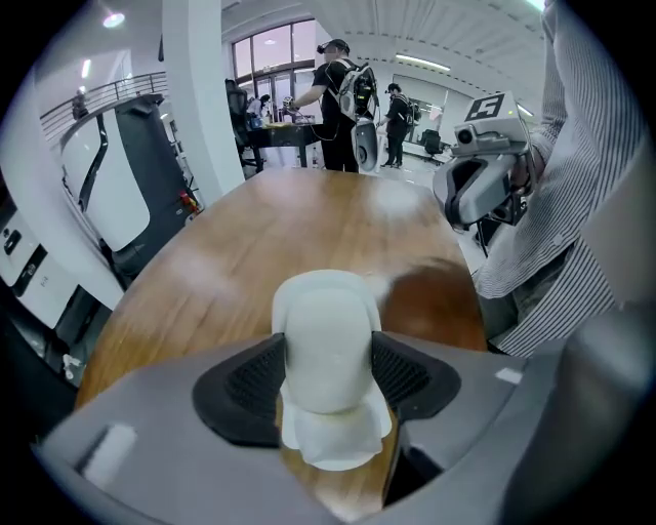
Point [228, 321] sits sixteen centimetres from the camera.
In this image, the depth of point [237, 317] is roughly seventeen centimetres.
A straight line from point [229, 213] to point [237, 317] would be twenty-six centimetres long.
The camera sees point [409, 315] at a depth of eighteen centimetres.
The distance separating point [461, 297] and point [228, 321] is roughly thirty-three centimetres.
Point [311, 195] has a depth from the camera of thirty-seven centimetres.
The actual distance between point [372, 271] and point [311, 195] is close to twenty-six centimetres.
